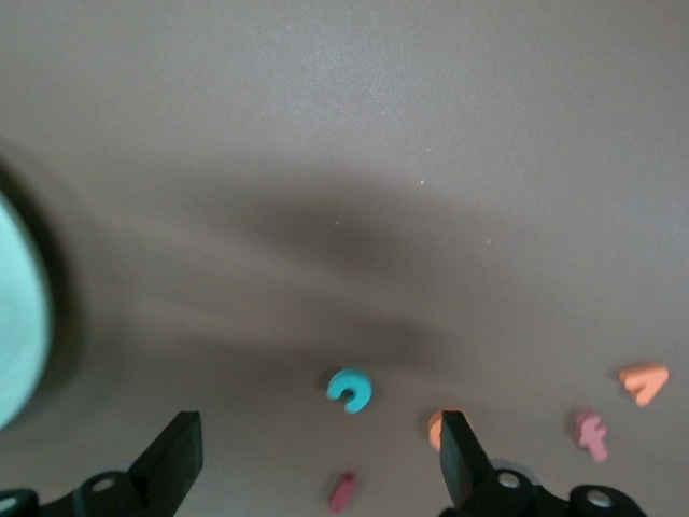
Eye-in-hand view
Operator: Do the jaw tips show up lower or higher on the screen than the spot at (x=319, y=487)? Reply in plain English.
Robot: The jaw tips are higher in the photo.
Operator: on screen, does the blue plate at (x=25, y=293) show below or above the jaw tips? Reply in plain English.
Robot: In the photo, the blue plate at (x=25, y=293) is above the jaw tips.
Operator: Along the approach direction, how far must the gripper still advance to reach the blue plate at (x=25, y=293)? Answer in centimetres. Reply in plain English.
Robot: Only counting the approach direction, the blue plate at (x=25, y=293) is forward of the fingertip plane by 6 cm.
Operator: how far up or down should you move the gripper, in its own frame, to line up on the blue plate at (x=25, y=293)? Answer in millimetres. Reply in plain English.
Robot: The gripper's vertical error to the blue plate at (x=25, y=293), expressed in its own frame, is 41 mm up.
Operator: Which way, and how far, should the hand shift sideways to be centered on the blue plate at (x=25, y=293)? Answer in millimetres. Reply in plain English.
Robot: The horizontal offset in the image from the tool tip to the blue plate at (x=25, y=293) is 161 mm left.
